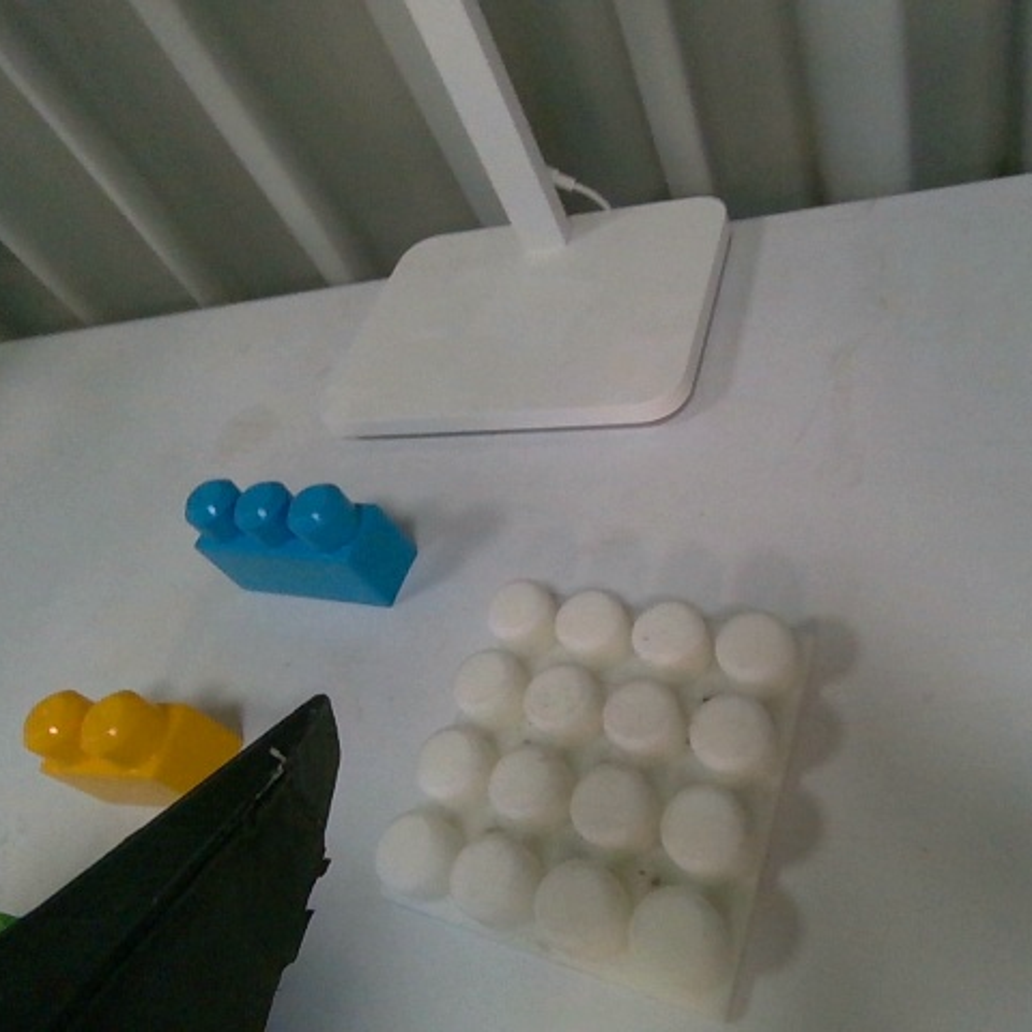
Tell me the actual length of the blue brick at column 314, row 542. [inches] 3.9 in
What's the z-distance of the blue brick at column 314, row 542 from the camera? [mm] 352 mm
